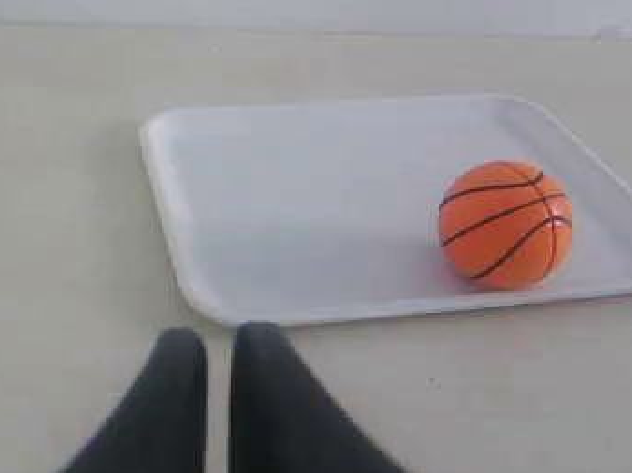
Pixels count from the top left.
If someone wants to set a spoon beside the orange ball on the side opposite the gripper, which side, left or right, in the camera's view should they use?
Right.
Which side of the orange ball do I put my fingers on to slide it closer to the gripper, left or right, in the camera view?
Right.
